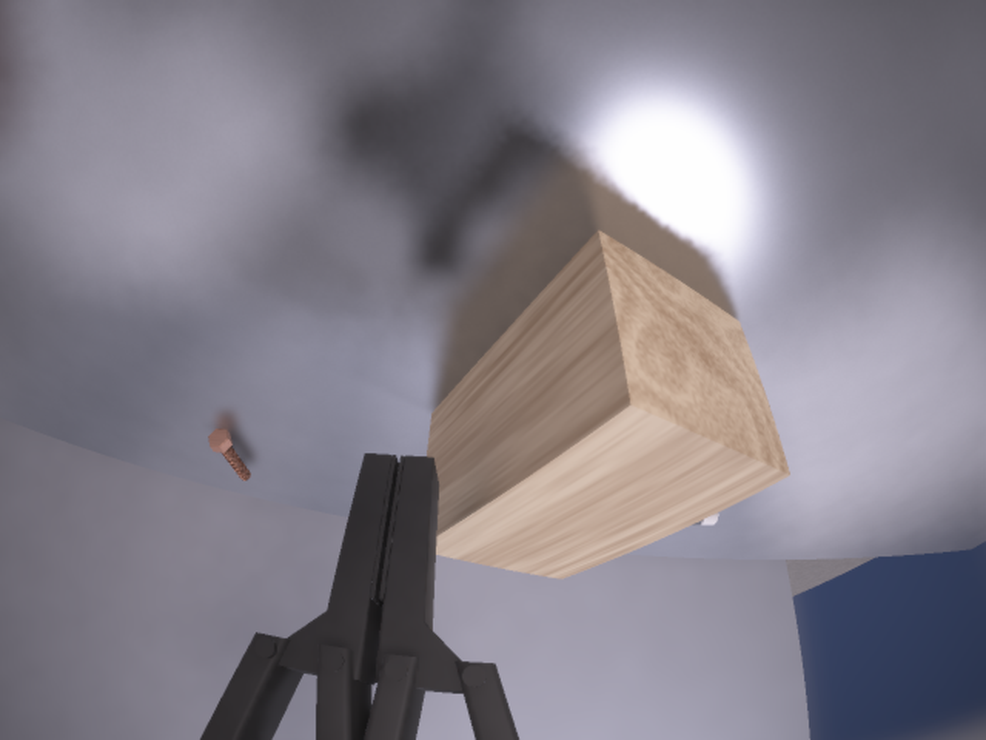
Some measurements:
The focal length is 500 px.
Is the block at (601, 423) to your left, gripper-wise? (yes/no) No.
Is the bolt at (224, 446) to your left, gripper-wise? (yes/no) Yes.
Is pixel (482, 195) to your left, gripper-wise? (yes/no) No.
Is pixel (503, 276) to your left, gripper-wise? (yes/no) No.
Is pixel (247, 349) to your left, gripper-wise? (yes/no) Yes.
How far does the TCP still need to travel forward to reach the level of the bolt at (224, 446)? 1.3 inches.
